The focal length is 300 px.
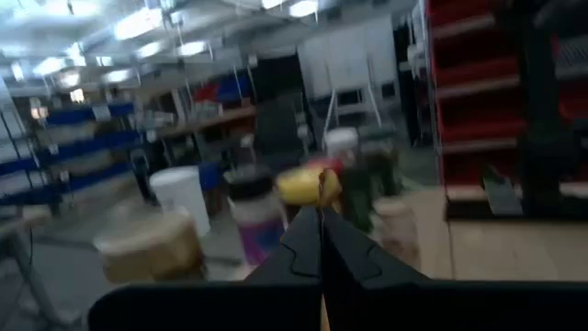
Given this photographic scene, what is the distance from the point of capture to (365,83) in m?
5.077

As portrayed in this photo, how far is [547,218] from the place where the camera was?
1.787 ft

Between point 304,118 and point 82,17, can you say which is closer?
point 304,118

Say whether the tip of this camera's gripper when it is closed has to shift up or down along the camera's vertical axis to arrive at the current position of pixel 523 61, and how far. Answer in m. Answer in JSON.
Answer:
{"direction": "up", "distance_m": 0.207}

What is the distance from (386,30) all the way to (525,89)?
485.3cm

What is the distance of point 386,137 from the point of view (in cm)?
38.5

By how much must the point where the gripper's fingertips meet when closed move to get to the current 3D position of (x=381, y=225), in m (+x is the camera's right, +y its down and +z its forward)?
(0.065, 0.032, 0.152)

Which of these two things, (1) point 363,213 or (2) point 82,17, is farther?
(2) point 82,17

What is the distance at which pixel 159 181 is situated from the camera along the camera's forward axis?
2755 millimetres

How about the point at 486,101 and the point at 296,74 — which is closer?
the point at 486,101

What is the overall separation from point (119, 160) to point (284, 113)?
3170mm

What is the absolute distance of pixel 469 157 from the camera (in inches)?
69.01

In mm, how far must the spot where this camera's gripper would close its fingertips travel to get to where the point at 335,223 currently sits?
22

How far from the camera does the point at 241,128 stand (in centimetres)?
431.5

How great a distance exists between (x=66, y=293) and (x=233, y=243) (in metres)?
1.337

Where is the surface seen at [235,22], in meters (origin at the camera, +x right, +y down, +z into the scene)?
(-1.083, -2.612, 5.305)

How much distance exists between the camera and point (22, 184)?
4687 millimetres

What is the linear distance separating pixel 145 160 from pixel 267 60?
100.88 inches

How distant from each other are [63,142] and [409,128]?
5.543 meters

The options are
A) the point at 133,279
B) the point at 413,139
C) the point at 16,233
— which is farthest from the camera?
the point at 413,139

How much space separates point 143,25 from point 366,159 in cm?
552.9

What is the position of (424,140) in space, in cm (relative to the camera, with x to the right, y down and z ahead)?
(192.7, -42.2, 446.4)

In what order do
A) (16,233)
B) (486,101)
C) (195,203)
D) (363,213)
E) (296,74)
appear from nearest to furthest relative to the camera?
(363,213) < (486,101) < (16,233) < (195,203) < (296,74)

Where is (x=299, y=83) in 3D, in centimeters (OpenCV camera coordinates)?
(5.1, -145.1, 507.6)

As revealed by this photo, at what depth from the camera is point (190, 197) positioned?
2.797m

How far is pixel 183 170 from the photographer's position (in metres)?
2.951

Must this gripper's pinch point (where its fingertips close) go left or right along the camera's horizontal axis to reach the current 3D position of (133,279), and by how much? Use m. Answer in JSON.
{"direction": "left", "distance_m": 0.104}
